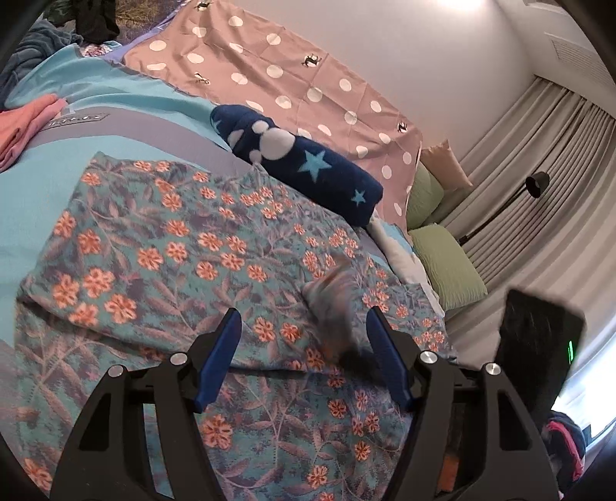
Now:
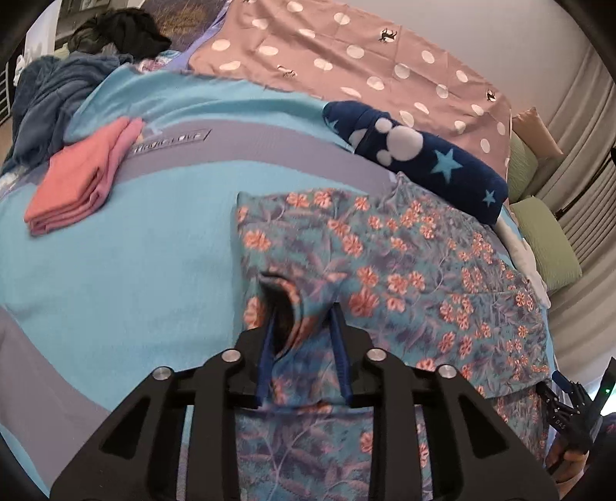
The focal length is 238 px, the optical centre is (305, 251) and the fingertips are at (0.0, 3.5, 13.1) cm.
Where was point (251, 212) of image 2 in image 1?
[98, 163]
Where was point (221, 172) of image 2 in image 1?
[97, 141]
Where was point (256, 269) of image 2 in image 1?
[80, 195]
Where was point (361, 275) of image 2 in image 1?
[171, 225]
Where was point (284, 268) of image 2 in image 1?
[102, 202]
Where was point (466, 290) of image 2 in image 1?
[306, 268]
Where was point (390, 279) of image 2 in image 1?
[202, 236]
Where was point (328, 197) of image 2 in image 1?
[167, 166]
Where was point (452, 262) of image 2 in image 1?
[293, 243]
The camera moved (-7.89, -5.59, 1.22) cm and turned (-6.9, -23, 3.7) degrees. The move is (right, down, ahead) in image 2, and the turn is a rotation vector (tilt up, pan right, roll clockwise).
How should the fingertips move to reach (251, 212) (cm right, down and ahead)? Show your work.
In image 1: (98, 163)
Lens distortion: too large to triangulate
Depth: about 17.4 cm
Right of the camera = (x - centre x) * depth / focal length = (251 - 305) * 17.4 / 238 = -3.9 cm
Down from the camera = (y - centre y) * depth / focal length = (212 - 251) * 17.4 / 238 = -2.9 cm
Offset = (right, down, depth) - fingertips = (-3.9, -2.9, 17.4) - (0.0, 3.5, 13.1) = (-3.9, -6.4, 4.3) cm
Between the fingers? no
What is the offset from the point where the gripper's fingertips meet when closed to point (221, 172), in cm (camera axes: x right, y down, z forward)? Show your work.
In image 1: (97, 141)
Lens distortion: too large to triangulate
Depth: about 22.6 cm
Right of the camera: about -8.7 cm
Down from the camera: about -8.2 cm
Offset = (right, down, depth) - fingertips = (-8.7, -8.2, 22.6) - (0.0, 3.5, 13.1) = (-8.7, -11.7, 9.5) cm
Between the fingers? no
